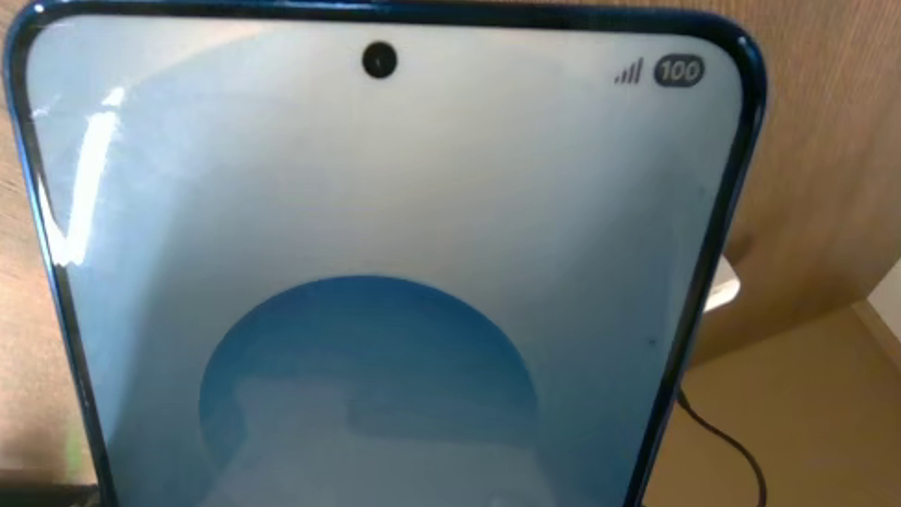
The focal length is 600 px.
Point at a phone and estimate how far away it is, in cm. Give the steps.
Location: (383, 198)
Edges: (62, 320), (694, 324)
Apparent size = √((694 - 62)² + (324 - 320)²) = 632 px
Real size ≈ 7.6 cm
Distance from the camera = focal length · real size / apparent size = 600 · 7.6 / 632 = 7.2 cm
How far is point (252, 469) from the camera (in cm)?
8.4
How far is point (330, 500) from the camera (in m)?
0.086
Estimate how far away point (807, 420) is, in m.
0.743
